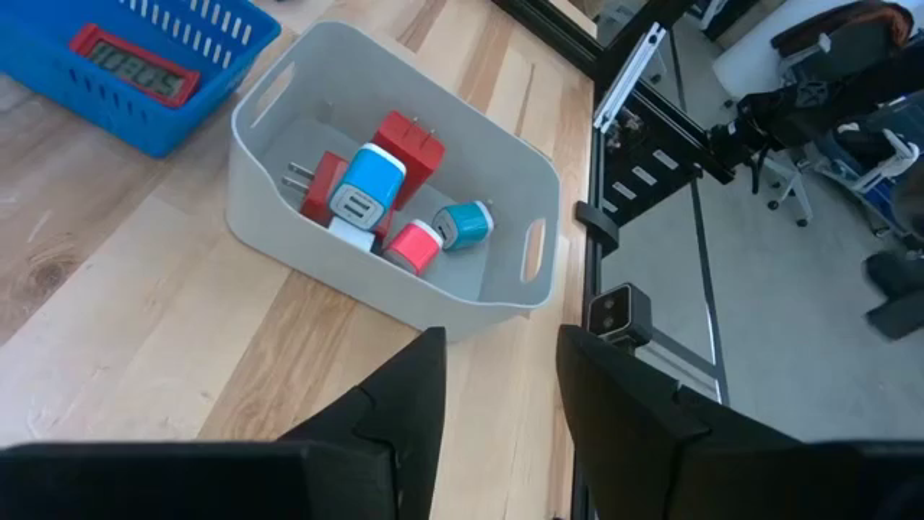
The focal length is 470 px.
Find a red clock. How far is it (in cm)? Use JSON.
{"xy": [142, 70], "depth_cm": 28.2}
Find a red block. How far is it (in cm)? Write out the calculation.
Location: (409, 142)
Edge pixels: (374, 137), (425, 180)
Size in pixels = sqrt((425 - 374)**2 + (180 - 137)**2) = 67 px
Actual size ~ 4.3 cm
Depth = focal length * actual size / size in pixels = 470 * 4.3 / 67 = 30.2 cm
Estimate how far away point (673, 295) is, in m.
2.192
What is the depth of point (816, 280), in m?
3.266
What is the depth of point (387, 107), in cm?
33.5
